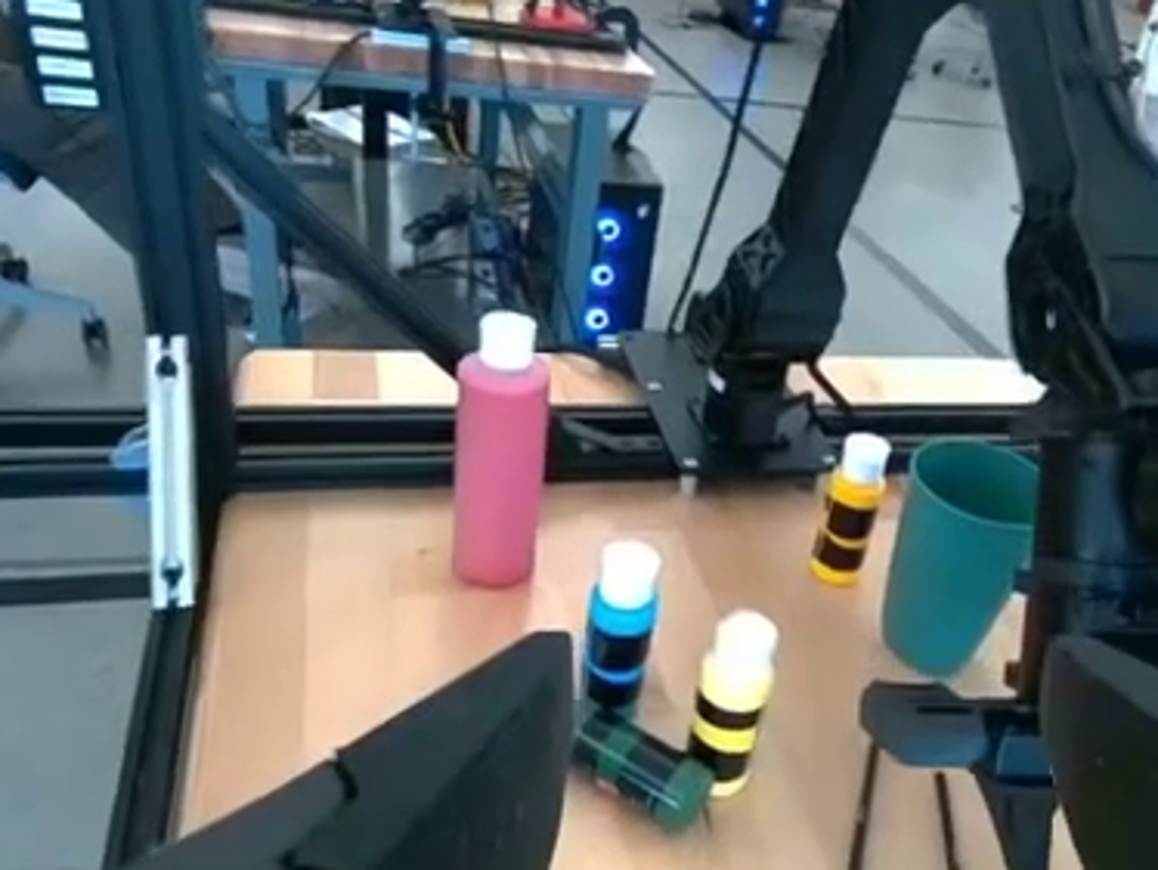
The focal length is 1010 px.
### If the camera pans left, will the cup drift toward the middle of the frame?
[a] no
[b] yes
[a]

### Would shifting the cup to the right, in the camera's view, reduce its clearance from the pink bottle near (500, 376)?
[a] no
[b] yes
[a]

